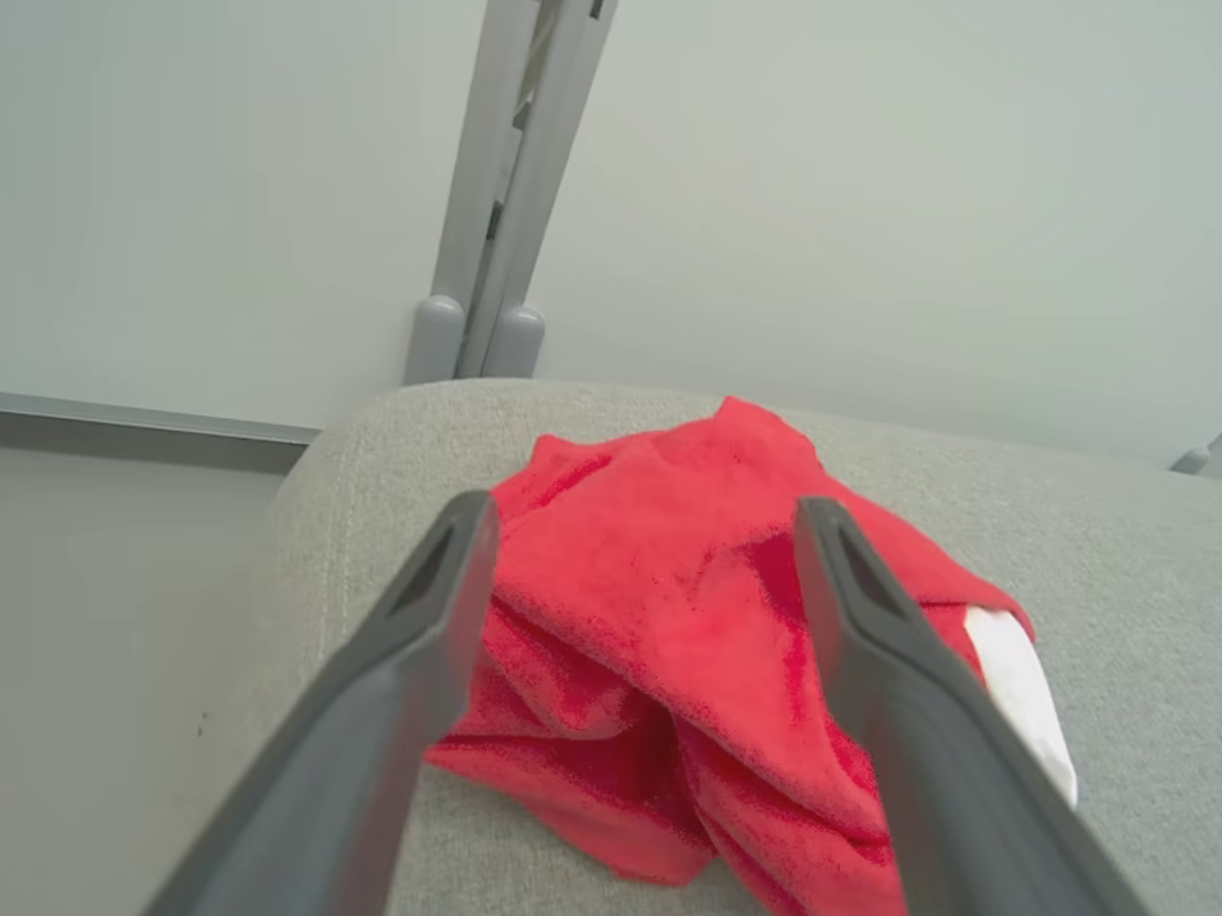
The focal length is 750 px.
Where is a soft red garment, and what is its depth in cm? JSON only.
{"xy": [682, 534], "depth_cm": 17.7}
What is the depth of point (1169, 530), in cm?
47.2
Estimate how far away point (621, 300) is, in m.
0.671
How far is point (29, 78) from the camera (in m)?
0.462
